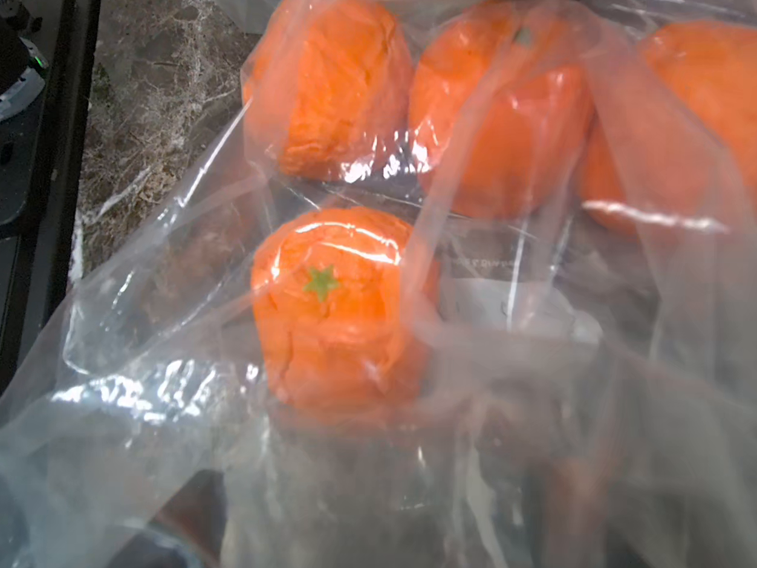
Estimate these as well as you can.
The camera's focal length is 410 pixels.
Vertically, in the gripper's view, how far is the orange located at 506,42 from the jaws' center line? Up by 3.4 inches.
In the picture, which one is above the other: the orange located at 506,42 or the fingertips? The orange located at 506,42.
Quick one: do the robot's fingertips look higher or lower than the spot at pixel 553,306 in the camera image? Lower.
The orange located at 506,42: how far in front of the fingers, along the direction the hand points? 3.6 inches.
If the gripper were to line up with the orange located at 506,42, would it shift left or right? Right.
